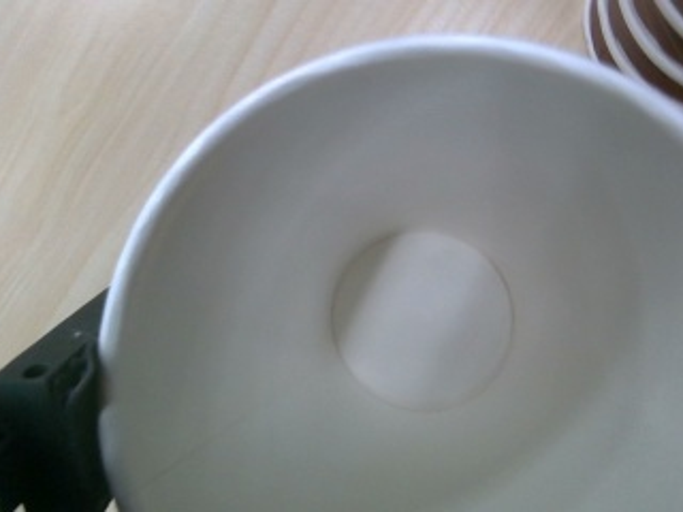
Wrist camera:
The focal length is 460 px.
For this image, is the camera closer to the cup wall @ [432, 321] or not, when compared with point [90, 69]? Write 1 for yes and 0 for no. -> 1
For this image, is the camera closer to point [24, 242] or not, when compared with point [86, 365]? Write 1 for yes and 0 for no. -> 0
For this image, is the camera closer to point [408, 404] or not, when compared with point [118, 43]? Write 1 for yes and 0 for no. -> 1
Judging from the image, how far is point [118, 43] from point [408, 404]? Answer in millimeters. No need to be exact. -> 182
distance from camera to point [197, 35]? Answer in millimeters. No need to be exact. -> 187
